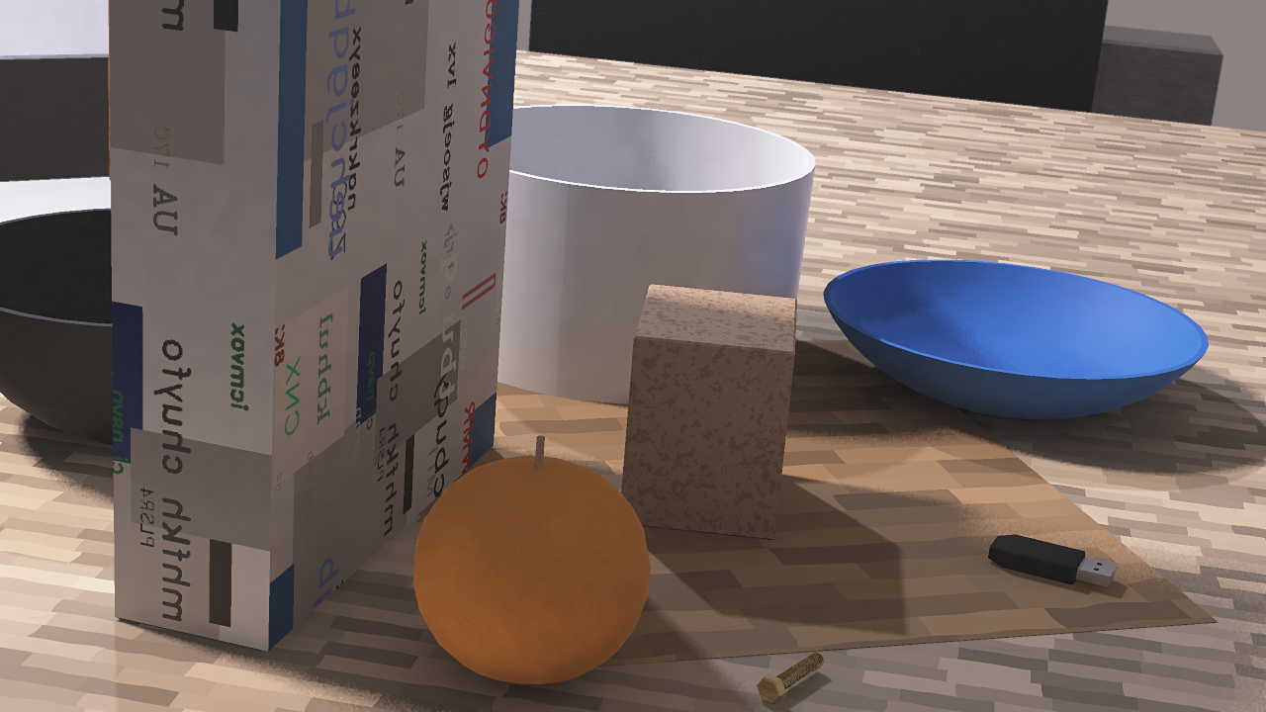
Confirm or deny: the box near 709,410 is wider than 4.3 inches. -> No
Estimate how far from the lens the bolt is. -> Around 24.0 inches
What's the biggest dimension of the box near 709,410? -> Around 3.7 inches
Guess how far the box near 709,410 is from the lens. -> Around 27.9 inches
